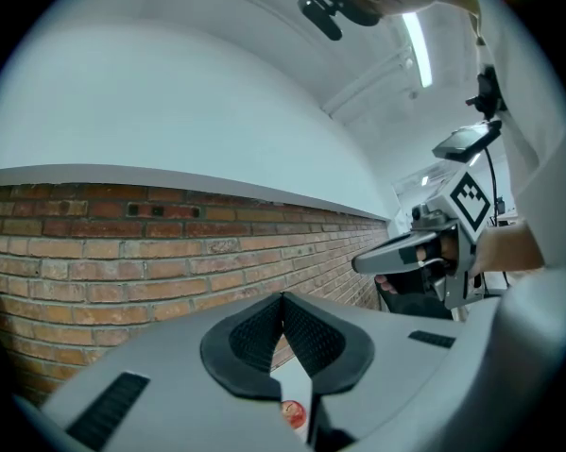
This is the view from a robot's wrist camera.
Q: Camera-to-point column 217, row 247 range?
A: roughly 0.438 m
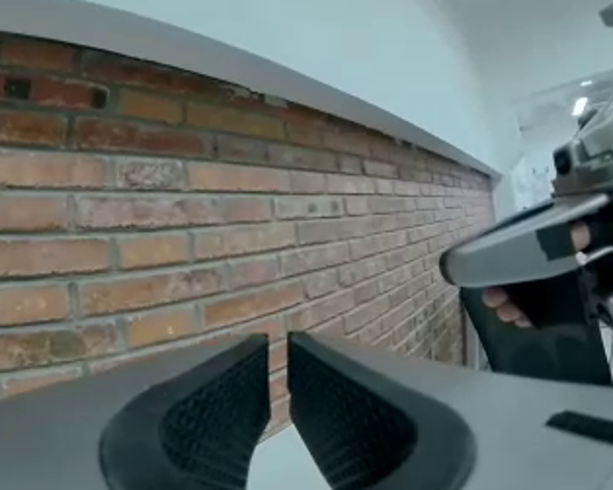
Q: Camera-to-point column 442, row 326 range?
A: roughly 1.243 m
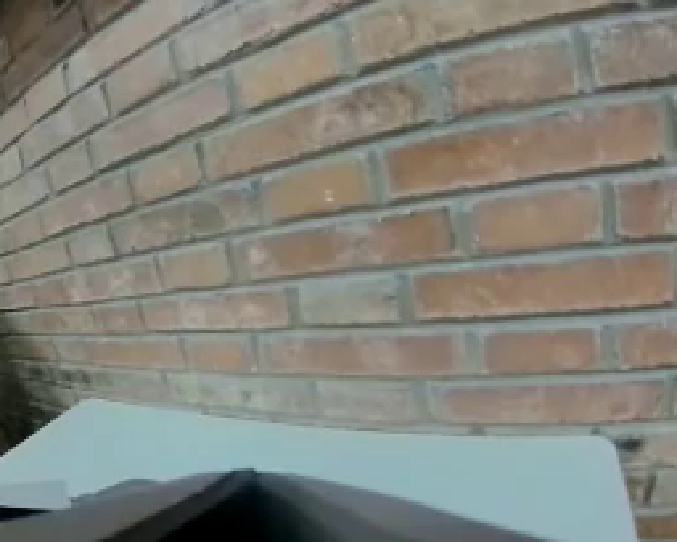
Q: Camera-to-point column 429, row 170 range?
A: roughly 0.336 m
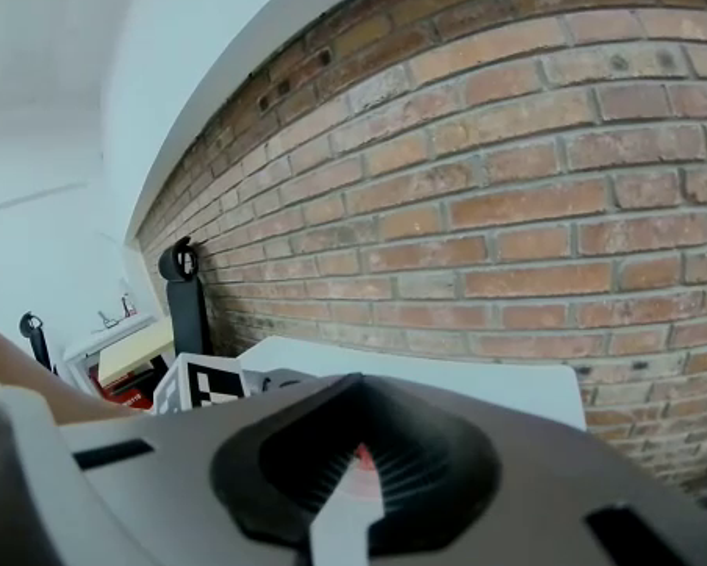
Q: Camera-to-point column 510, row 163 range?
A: roughly 0.258 m
